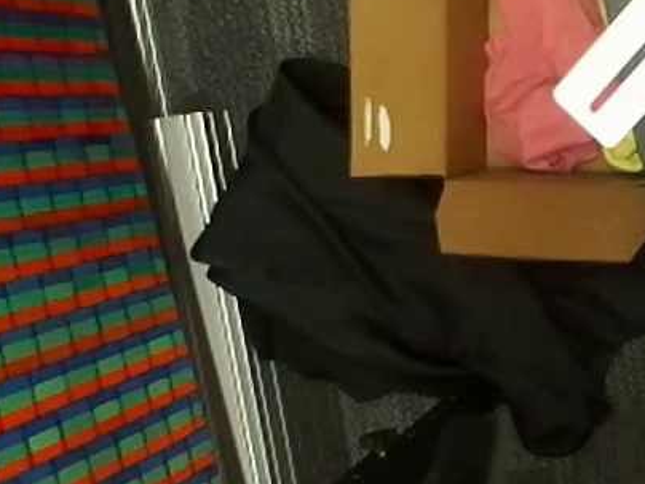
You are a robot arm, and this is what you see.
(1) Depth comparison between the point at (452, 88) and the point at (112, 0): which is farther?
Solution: The point at (112, 0).
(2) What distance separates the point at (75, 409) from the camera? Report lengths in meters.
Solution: About 1.23 metres.
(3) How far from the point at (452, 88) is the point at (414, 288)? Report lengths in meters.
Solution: About 0.25 metres.
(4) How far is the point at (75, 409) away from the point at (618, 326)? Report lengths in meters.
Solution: About 0.58 metres.
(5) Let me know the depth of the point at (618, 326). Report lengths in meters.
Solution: About 1.32 metres.
